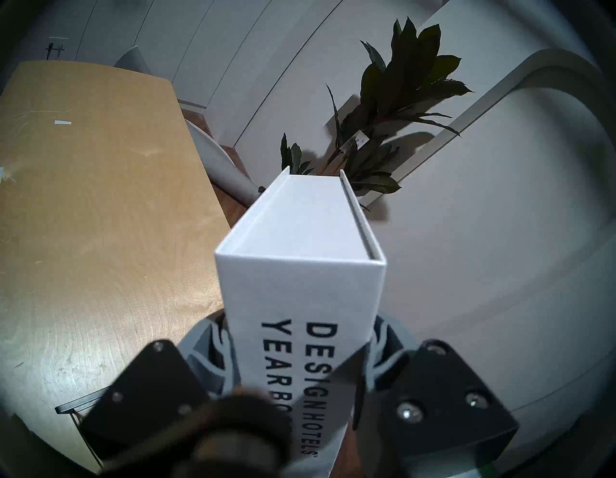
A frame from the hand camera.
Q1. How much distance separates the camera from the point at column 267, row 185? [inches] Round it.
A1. 77 in.

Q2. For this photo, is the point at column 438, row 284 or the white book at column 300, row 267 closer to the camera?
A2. The white book at column 300, row 267 is the nearer one.

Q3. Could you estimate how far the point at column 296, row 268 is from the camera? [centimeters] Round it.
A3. About 7 cm.

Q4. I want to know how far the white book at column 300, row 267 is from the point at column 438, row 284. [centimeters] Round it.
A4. Around 138 cm, point to point.

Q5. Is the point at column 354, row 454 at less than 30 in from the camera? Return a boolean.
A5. False

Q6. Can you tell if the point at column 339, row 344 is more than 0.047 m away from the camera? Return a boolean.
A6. True

